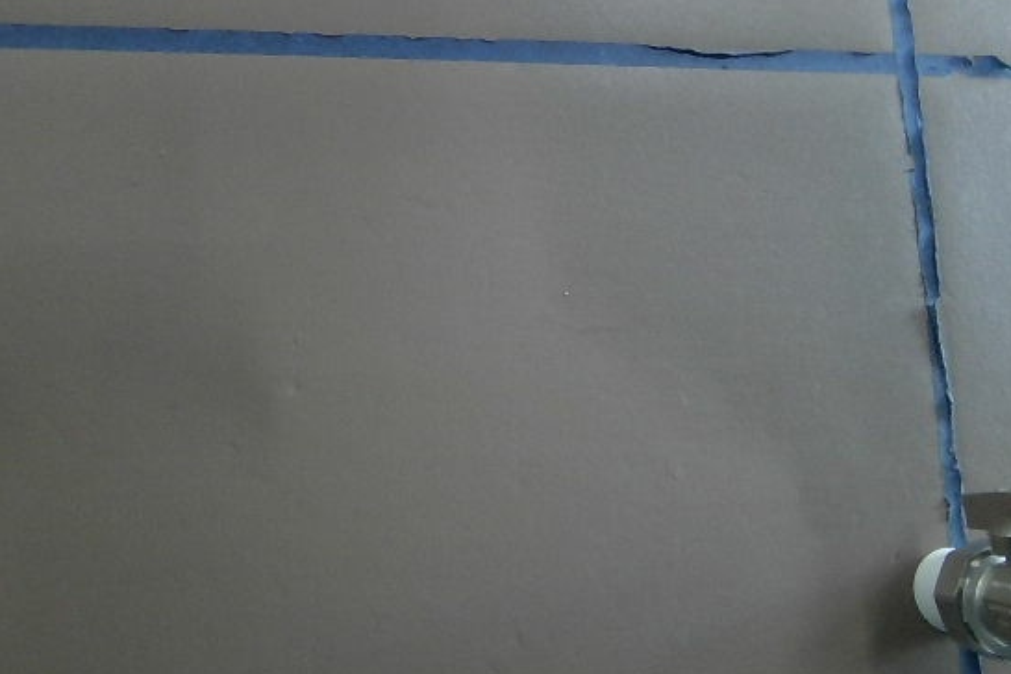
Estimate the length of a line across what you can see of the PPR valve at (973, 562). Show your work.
True size: about 5.5 cm
Edge pixels: (973, 495), (973, 649)
Size in pixels = 649 - 495 = 154 px
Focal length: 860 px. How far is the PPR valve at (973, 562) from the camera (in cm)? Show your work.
Distance from the camera = focal length * true size / size in pixels = 860 * 5.5 / 154 = 30.7 cm
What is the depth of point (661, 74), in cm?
35.5
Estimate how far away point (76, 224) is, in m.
0.319
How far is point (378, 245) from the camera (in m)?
0.330
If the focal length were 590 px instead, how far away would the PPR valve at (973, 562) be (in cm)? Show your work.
Distance from the camera = focal length * true size / size in pixels = 590 * 5.5 / 154 = 21.1 cm
